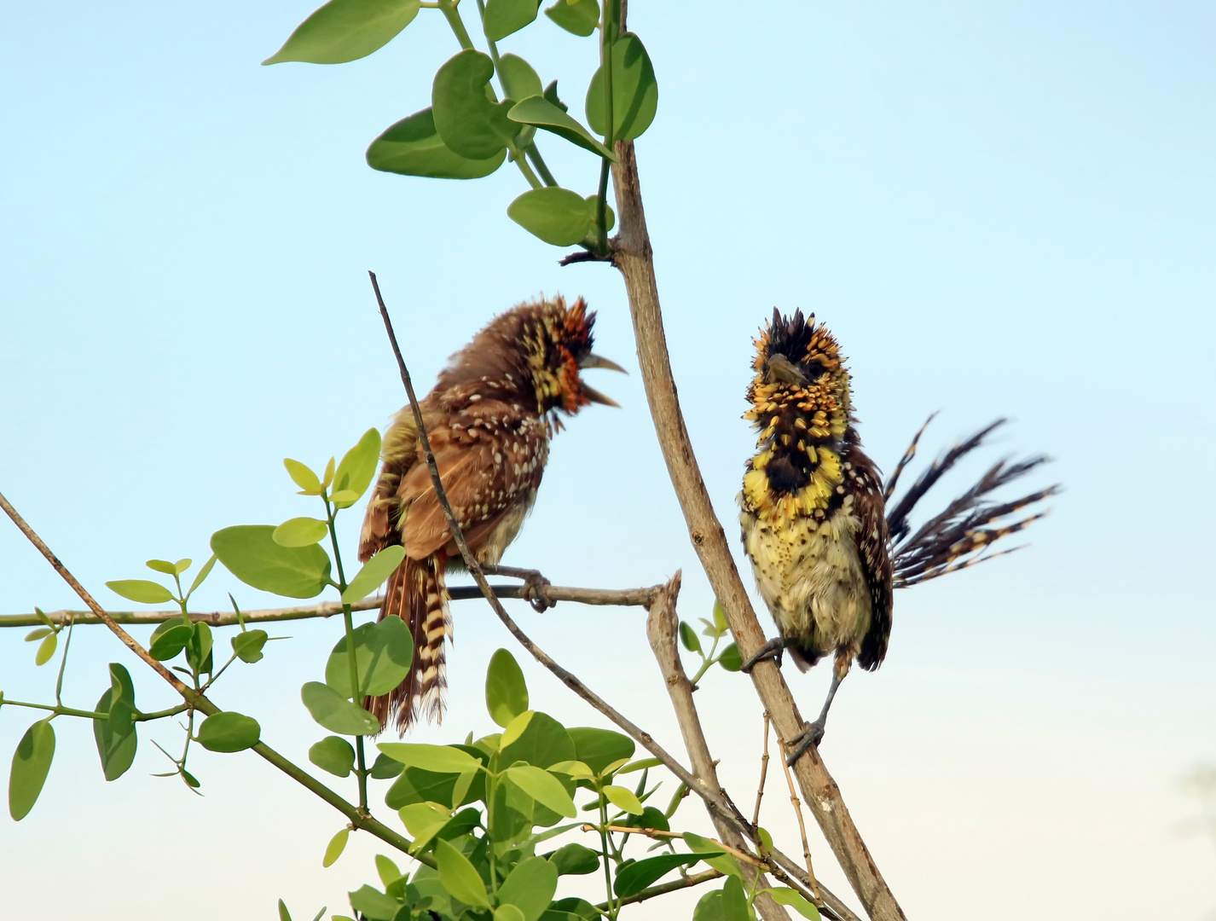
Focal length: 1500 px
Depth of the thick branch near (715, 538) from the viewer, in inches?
Approx. 22.2 in
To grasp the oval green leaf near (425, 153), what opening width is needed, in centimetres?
Approx. 2.3 cm
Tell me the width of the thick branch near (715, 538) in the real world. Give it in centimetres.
Approx. 1.0 cm
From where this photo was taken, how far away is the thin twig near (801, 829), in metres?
Approx. 0.508 m
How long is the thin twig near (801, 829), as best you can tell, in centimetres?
Approx. 5.9 cm
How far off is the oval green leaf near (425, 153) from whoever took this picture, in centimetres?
Approx. 52.6 cm
